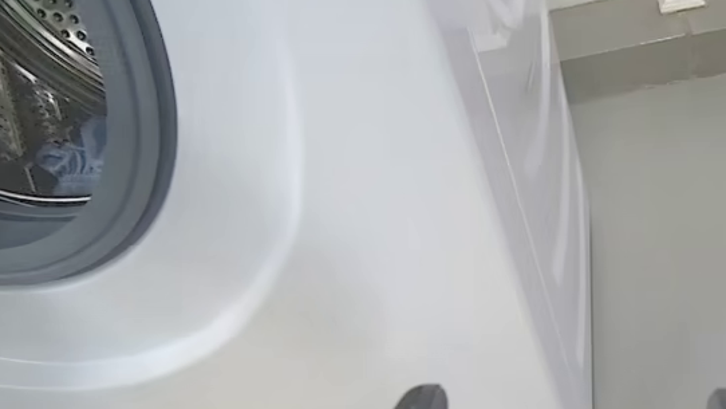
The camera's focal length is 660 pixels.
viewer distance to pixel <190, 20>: 34.2 cm.
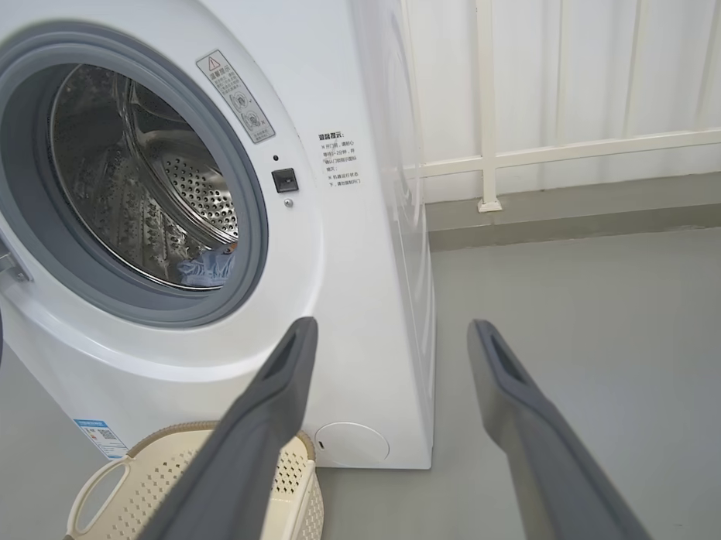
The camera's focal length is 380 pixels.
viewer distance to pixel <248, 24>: 29.4 cm.
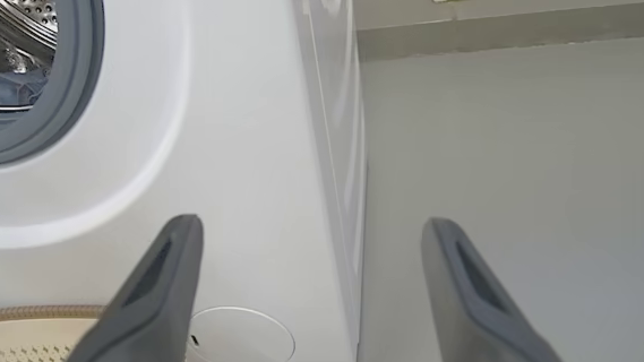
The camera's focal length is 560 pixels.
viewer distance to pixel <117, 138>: 43.0 cm.
